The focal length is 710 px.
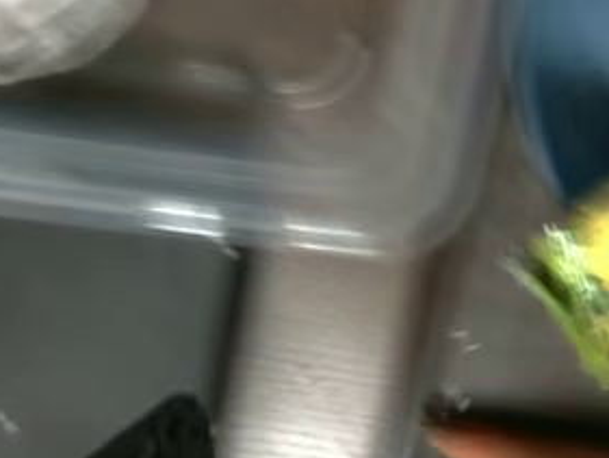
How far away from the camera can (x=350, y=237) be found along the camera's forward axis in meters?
0.25

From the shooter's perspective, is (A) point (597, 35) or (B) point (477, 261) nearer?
(A) point (597, 35)

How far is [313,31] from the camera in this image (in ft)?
0.75

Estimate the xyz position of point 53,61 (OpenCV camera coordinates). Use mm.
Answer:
(-77, -52, 227)

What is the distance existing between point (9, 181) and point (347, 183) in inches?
4.31

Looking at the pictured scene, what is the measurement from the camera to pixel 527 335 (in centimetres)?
26.0

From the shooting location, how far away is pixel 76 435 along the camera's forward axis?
0.27 metres

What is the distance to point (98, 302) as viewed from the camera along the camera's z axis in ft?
0.84

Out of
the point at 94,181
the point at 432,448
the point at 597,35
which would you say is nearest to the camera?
the point at 597,35

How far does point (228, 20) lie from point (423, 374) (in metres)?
0.14

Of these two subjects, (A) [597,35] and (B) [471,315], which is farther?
(B) [471,315]

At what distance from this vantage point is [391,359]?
263 millimetres

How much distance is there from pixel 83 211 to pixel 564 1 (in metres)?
0.17

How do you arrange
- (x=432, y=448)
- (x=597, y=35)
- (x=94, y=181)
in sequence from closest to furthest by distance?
(x=597, y=35)
(x=94, y=181)
(x=432, y=448)

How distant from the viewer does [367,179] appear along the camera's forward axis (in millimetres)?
243

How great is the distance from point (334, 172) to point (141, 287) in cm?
7.7

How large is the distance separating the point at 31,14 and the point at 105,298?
0.10m

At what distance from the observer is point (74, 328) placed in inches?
10.16

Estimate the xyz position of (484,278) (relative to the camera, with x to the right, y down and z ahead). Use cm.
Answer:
(6.6, 1.8, 25.4)

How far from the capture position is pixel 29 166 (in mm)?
241

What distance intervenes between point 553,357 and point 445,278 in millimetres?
55

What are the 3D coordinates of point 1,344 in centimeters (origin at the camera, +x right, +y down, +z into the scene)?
(-10.1, 3.8, 25.9)

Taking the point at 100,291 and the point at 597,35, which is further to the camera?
the point at 100,291
